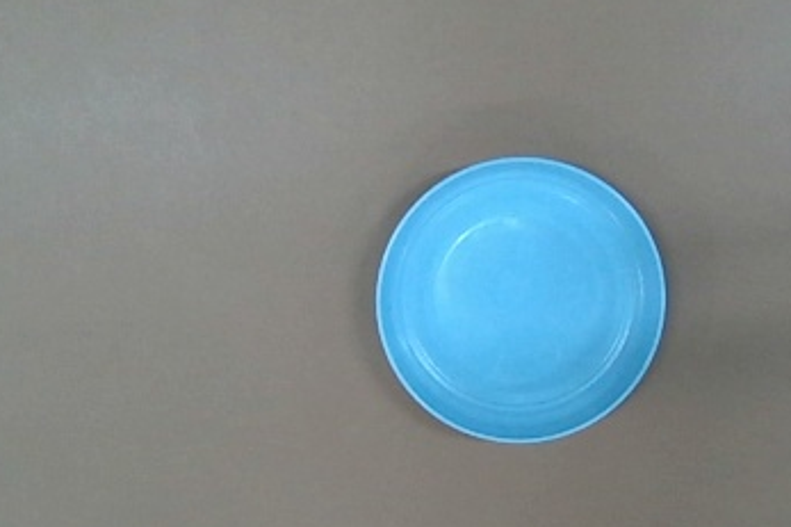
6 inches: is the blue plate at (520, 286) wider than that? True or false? true
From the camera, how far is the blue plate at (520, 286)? I'd estimate 24.8 inches.
